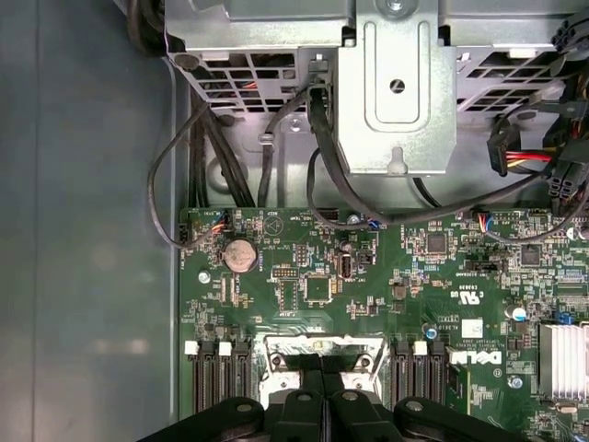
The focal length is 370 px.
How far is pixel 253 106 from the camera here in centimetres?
22.6

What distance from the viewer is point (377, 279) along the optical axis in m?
0.228

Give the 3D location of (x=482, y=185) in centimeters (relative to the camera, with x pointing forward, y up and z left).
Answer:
(24.0, 2.7, -12.5)

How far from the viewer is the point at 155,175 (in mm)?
205

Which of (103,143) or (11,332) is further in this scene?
(103,143)

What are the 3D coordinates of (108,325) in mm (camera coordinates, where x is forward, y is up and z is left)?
(157, -43, 81)

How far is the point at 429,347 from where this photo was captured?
0.216 metres

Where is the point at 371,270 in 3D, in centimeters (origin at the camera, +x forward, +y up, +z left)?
(22.9, -2.8, -4.8)

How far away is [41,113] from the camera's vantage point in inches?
4.64

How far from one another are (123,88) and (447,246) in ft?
0.660

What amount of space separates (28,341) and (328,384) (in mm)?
97

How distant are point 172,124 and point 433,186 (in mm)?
173

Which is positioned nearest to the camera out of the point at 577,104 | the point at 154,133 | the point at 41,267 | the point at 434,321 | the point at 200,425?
the point at 200,425

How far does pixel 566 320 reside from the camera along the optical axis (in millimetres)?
213

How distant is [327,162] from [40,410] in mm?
137

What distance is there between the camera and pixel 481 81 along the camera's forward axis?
0.610 feet

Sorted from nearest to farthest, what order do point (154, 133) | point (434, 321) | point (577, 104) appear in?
point (577, 104) < point (154, 133) < point (434, 321)

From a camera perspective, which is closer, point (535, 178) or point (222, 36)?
point (222, 36)

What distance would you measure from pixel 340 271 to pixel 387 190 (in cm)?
6.5

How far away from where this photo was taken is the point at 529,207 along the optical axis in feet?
0.783

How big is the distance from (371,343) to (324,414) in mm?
126

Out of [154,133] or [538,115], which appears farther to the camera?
[538,115]

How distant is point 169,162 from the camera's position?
22.2cm
